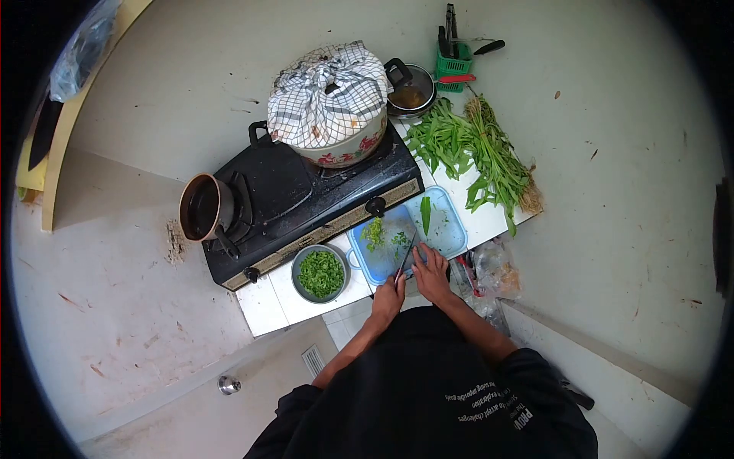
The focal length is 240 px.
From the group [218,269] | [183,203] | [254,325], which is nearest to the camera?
[183,203]

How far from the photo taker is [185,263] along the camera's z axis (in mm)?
565

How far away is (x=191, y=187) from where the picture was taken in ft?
1.80

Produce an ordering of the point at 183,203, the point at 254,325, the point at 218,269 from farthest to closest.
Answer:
the point at 254,325 → the point at 218,269 → the point at 183,203

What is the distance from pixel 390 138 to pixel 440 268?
1.185ft

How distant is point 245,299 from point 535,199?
3.355 feet

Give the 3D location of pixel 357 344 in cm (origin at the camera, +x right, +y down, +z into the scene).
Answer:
(-3.3, 23.4, 48.3)

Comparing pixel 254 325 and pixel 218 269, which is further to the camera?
pixel 254 325

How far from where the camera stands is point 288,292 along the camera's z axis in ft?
2.35

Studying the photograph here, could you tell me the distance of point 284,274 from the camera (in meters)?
0.71

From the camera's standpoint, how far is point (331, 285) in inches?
25.61

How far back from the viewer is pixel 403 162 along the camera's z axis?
56.6 cm

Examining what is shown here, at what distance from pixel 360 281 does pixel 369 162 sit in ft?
1.11

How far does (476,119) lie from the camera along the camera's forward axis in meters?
0.60

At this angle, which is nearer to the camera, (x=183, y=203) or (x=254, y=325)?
(x=183, y=203)

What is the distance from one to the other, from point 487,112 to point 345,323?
1496 mm

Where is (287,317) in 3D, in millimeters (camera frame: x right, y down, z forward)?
(-283, 261, 712)

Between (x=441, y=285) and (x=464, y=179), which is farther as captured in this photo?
(x=464, y=179)

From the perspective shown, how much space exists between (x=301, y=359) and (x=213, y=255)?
2.382ft

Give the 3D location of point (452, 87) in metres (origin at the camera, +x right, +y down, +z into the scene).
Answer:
(0.277, -0.522, 0.659)

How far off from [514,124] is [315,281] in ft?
2.51

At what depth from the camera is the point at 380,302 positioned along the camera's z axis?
556mm

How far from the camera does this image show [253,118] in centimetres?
58.1
